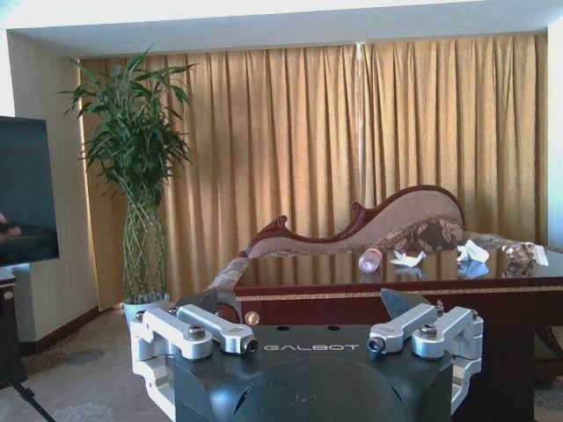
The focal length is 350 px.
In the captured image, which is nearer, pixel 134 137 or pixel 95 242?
pixel 134 137

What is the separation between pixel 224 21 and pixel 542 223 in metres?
3.169

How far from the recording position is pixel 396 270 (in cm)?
114.6

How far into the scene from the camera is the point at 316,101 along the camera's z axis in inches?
122.41

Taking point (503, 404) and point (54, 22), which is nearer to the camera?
point (503, 404)

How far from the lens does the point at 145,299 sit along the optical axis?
253.1 centimetres

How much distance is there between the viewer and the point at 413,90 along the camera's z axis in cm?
311.2

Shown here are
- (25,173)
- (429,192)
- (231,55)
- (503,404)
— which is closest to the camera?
(503,404)

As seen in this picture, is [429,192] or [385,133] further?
[385,133]

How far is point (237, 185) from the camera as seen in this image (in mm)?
3189

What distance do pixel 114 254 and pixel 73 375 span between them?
50.34 inches

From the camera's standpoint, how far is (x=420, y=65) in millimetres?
3097

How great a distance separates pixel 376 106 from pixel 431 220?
1277 mm

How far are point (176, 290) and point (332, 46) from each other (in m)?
2.642

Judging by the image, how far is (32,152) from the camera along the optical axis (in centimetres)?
227.1

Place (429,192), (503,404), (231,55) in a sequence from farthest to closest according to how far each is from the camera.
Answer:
(231,55)
(429,192)
(503,404)

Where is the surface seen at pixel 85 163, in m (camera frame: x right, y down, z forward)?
(-1.759, -0.465, 3.071)

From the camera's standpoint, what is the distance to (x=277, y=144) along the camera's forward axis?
314.4 centimetres

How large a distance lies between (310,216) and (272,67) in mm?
1388

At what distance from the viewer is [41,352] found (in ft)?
8.274

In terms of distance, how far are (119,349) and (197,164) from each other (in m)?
1.642

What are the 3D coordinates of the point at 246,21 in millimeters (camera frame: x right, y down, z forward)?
(-251, -1358, 2398)

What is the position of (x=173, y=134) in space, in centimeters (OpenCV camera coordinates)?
(-80.4, -59.8, 254.6)
